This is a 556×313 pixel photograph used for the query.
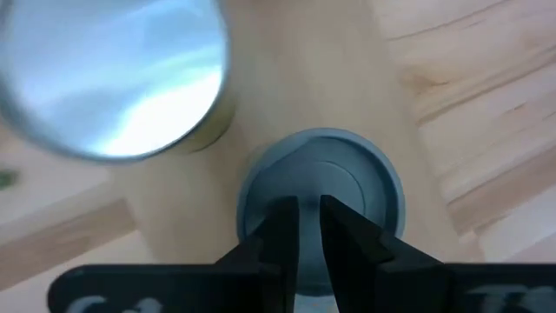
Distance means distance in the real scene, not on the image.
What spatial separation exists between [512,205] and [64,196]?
1.267 feet

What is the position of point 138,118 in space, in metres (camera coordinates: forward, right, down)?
(0.079, -0.040, -0.011)

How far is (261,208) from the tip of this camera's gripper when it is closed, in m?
0.018

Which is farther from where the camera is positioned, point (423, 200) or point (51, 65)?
point (423, 200)

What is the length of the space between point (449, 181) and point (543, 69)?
0.468 feet

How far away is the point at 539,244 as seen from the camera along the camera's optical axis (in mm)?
272

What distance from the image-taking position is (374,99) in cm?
19.2

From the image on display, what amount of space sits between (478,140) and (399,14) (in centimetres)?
13.5

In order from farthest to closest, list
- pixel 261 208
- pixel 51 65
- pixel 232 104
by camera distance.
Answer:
pixel 232 104 > pixel 261 208 > pixel 51 65

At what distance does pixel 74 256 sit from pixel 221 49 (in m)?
0.214

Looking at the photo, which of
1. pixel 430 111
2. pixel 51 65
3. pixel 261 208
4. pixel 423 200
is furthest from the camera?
pixel 430 111

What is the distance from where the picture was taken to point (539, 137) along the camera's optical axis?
0.267 meters

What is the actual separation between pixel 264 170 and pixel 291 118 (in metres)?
0.078

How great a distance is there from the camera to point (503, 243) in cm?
26.6

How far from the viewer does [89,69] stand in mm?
77

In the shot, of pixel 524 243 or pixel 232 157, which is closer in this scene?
pixel 232 157

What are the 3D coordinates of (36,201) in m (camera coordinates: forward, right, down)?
(0.202, -0.178, 0.030)

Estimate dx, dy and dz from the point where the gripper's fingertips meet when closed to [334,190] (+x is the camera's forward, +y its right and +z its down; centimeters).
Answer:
(0.7, 1.2, -0.6)

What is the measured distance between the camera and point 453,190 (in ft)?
0.836

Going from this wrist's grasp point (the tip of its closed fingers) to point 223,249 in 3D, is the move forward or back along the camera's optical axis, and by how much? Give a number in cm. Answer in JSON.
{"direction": "forward", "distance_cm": 7.1}

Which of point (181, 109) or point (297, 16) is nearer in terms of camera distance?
point (181, 109)

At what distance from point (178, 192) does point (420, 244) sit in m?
0.172

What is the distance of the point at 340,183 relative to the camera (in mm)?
116

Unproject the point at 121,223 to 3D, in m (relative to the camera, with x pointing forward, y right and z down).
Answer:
(0.212, -0.121, 0.048)

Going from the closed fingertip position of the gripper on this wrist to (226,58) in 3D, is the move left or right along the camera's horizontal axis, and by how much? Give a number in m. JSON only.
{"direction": "left", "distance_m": 0.026}

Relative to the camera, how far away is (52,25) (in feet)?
0.246

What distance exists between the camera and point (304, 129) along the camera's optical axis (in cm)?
18.8
